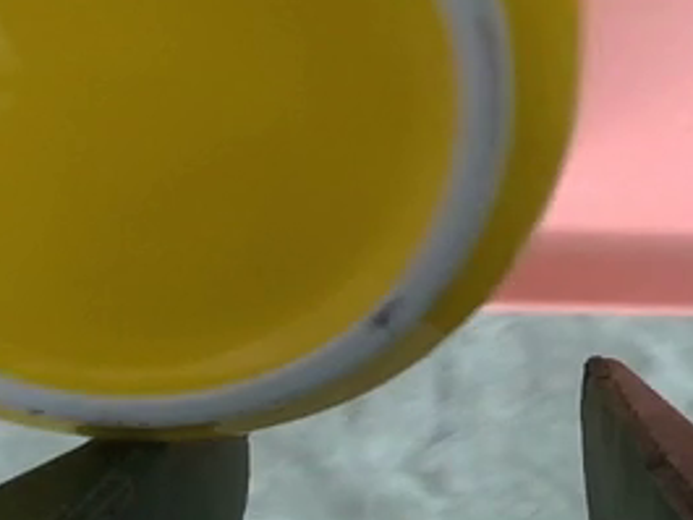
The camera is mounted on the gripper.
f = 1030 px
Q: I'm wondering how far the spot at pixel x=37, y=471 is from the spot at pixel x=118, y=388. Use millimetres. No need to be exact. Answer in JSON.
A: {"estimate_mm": 11}
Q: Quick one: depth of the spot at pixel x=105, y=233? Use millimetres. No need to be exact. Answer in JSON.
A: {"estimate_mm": 100}
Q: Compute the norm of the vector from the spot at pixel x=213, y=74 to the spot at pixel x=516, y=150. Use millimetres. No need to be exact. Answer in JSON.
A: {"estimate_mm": 27}
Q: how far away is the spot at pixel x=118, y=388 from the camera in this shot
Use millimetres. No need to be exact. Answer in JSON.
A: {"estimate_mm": 106}
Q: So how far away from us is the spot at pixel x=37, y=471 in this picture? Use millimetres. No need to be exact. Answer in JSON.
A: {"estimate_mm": 103}
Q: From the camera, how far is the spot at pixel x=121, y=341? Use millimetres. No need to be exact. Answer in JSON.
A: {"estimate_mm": 104}
